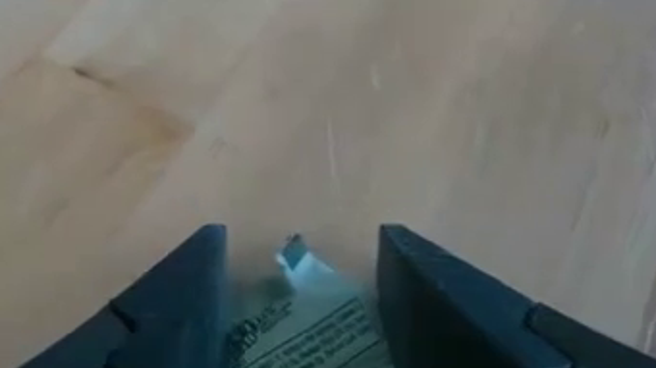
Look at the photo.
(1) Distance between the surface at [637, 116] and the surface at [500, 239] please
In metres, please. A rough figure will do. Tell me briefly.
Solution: The straight-line distance between the surface at [637, 116] and the surface at [500, 239] is 0.04 metres.
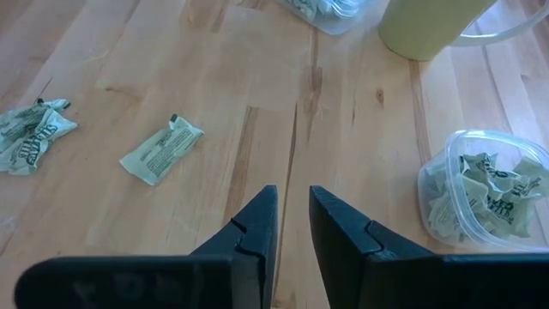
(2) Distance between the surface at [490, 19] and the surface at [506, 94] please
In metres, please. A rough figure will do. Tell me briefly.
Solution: The straight-line distance between the surface at [490, 19] and the surface at [506, 94] is 0.13 metres.
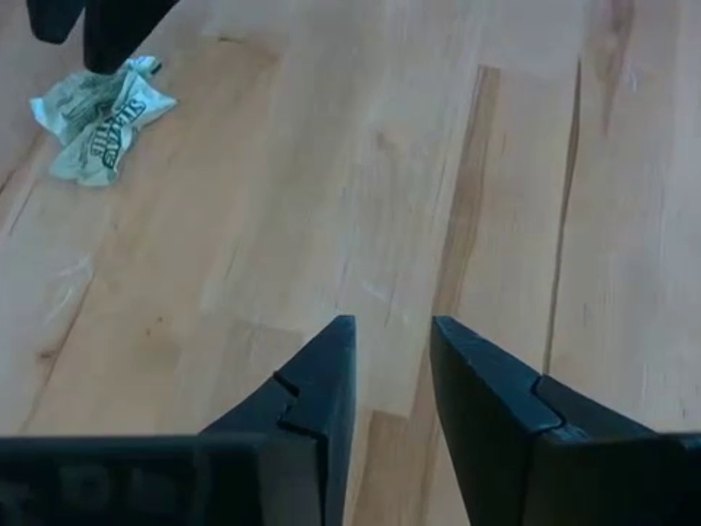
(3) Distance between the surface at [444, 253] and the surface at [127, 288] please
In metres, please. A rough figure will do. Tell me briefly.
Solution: The straight-line distance between the surface at [444, 253] and the surface at [127, 288] is 0.12 metres.
